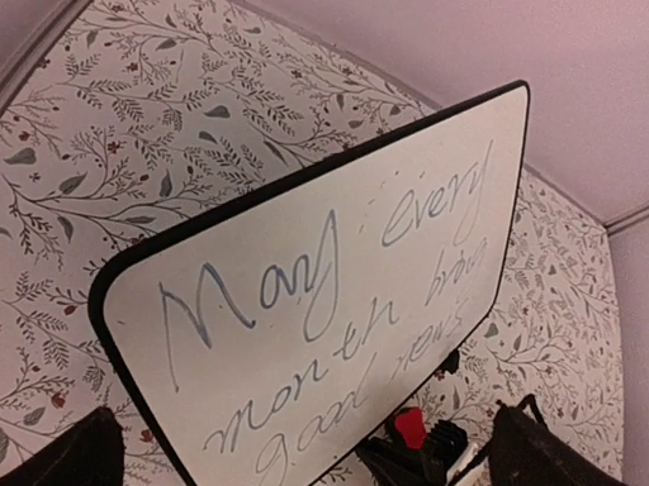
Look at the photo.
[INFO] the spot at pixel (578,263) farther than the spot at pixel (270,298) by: 0.535 m
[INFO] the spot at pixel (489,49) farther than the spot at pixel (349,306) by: 0.310 m
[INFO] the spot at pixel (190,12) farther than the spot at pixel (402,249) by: 0.205 m
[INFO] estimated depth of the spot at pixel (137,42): 0.451 m
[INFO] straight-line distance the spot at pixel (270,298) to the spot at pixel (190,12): 0.468 m
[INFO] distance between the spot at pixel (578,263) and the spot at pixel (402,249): 0.641 m
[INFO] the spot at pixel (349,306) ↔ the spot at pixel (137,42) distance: 0.410 m
